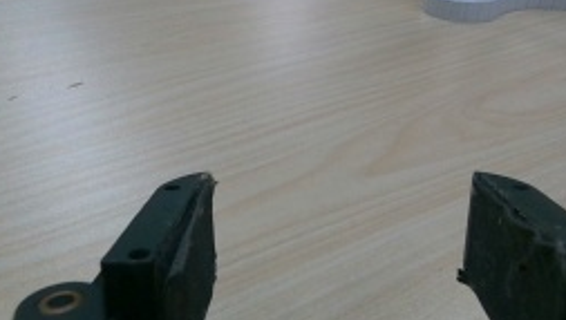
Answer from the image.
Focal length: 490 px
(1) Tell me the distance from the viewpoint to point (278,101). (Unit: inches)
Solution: 10.2
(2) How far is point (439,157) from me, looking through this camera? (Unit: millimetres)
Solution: 216
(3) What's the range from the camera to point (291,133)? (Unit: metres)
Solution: 0.235
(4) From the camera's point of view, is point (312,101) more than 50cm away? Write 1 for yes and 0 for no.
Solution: 0
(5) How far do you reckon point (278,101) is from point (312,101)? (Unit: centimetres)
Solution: 1.8
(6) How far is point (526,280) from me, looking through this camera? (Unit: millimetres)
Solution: 78
